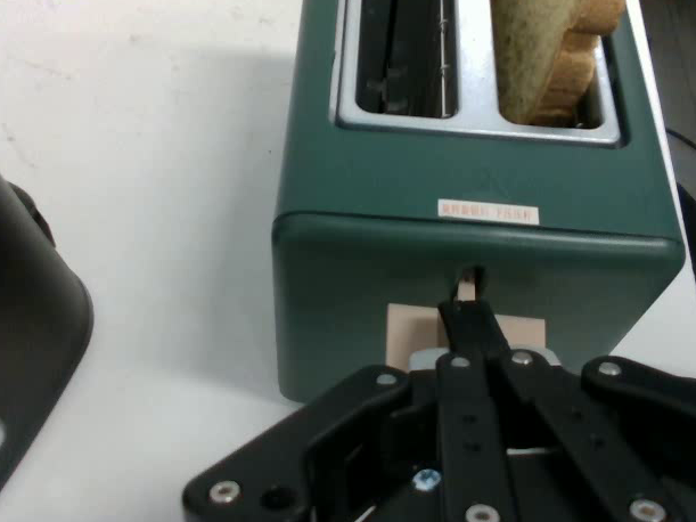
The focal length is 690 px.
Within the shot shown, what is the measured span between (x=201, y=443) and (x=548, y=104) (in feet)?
0.69

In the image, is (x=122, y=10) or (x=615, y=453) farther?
(x=122, y=10)

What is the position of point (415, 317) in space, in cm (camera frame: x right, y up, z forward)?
(2.1, -1.8, 21.4)

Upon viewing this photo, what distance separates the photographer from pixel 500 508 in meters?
0.09

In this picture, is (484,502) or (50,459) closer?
(484,502)

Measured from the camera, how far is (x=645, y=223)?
204 millimetres

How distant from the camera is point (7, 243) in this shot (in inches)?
10.29

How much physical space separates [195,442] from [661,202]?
8.83 inches

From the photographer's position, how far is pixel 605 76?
23.5 centimetres

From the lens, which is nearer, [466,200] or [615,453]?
[615,453]

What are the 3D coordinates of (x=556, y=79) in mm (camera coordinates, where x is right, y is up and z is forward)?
(71, 62, 234)

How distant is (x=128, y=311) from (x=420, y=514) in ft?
0.92

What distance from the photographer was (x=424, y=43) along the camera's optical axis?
1.041 ft

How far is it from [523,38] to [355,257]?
0.12m

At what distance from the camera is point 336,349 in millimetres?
266

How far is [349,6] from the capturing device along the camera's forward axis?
0.829ft

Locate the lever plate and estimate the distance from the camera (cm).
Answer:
(404, 328), 21.4 cm

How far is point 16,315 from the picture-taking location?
0.906 ft
